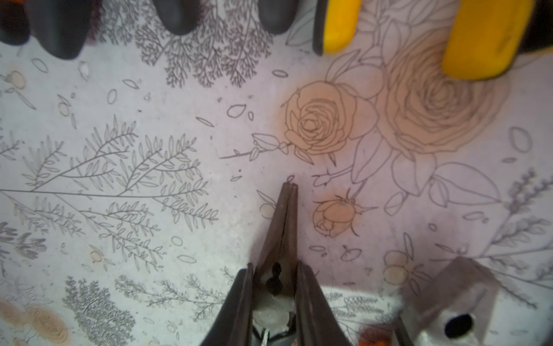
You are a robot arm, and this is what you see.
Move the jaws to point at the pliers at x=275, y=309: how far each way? 1 millimeter to the right, then 4 millimeters down
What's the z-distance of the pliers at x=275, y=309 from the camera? 87 millimeters
